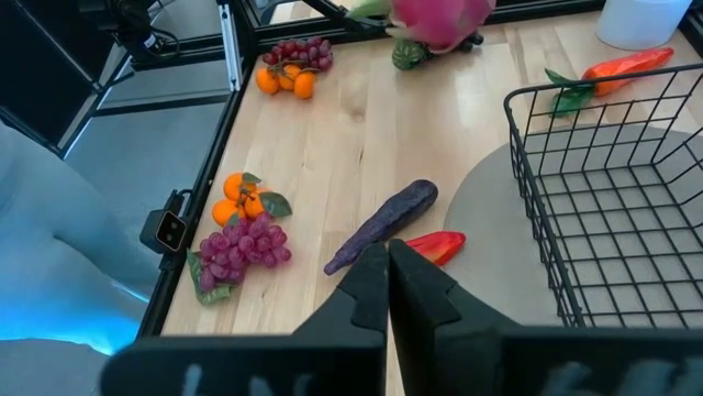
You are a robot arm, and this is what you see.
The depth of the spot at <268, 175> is 54 centimeters.
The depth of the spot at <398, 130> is 54 centimeters.
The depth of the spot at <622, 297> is 35 centimeters.
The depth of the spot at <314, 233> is 47 centimeters.
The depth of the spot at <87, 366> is 139 centimeters.
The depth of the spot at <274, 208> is 48 centimeters.
